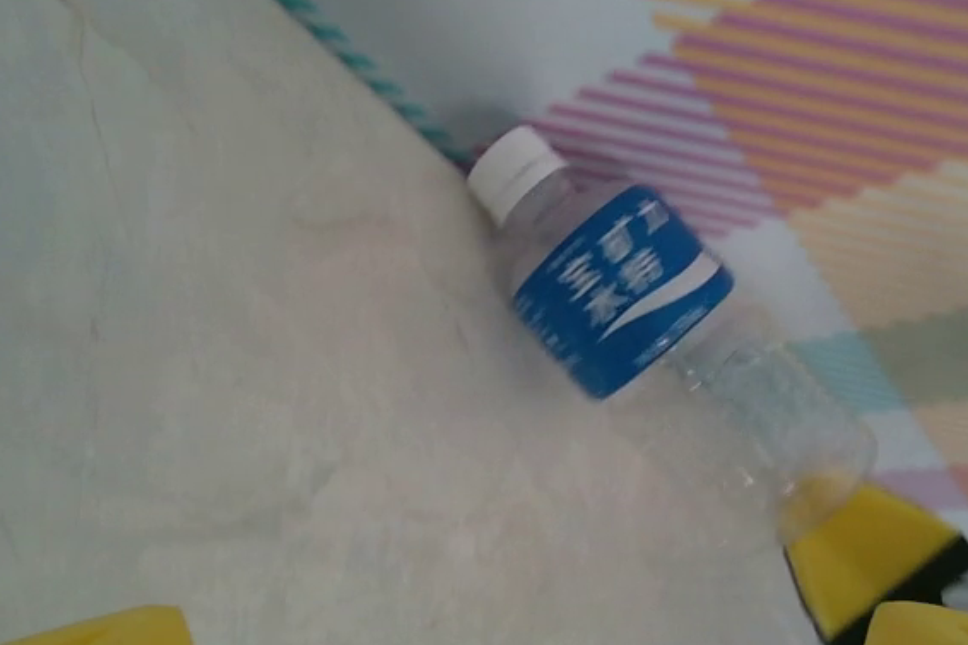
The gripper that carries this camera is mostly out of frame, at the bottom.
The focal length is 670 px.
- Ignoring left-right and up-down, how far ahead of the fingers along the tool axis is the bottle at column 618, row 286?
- Roughly 5 inches ahead of the tips.
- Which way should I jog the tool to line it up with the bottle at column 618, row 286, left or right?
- Right, no doubt.
